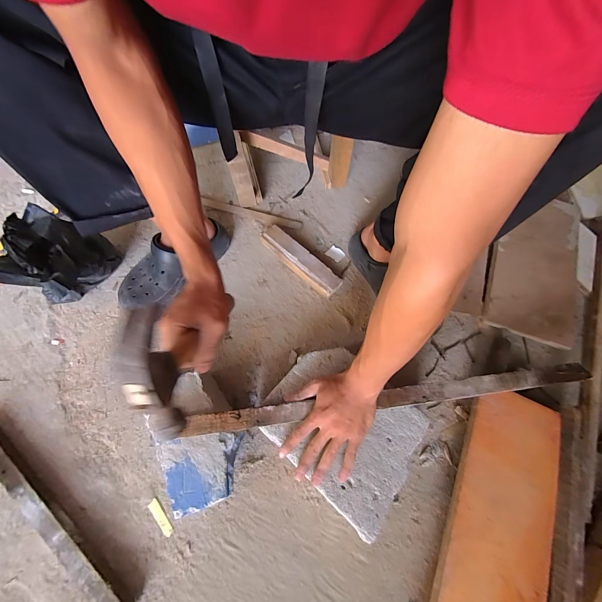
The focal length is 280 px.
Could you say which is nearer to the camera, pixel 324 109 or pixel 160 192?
pixel 160 192

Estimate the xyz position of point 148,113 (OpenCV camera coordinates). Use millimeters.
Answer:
(-163, -201, 301)

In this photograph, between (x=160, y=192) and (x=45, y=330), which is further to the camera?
(x=45, y=330)

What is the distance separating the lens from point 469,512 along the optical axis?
0.416m

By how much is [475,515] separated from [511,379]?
0.217 metres

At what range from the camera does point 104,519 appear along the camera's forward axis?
0.456 meters

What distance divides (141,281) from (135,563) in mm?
469

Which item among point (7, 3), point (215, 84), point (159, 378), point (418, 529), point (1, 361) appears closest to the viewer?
point (159, 378)

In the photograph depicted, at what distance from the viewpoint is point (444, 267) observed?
0.689 feet

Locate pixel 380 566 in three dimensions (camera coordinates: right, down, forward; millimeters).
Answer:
(127, 422, 437)

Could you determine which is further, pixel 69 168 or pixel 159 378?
pixel 69 168

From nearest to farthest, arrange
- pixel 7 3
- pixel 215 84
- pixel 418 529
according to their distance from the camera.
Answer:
pixel 7 3
pixel 215 84
pixel 418 529

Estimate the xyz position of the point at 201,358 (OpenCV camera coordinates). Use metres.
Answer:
(-0.117, 0.068, 0.328)

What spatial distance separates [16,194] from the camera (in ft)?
2.428

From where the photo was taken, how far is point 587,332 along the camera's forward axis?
58.3 cm

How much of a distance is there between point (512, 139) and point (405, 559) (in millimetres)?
582

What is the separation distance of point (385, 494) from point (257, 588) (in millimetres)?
245

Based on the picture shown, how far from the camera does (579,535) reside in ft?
1.333

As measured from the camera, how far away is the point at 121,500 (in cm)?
46.8

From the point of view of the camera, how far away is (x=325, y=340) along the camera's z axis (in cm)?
58.0

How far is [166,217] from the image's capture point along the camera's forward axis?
0.331 metres

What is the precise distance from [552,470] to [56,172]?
88.9cm

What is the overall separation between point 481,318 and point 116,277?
31.95 inches
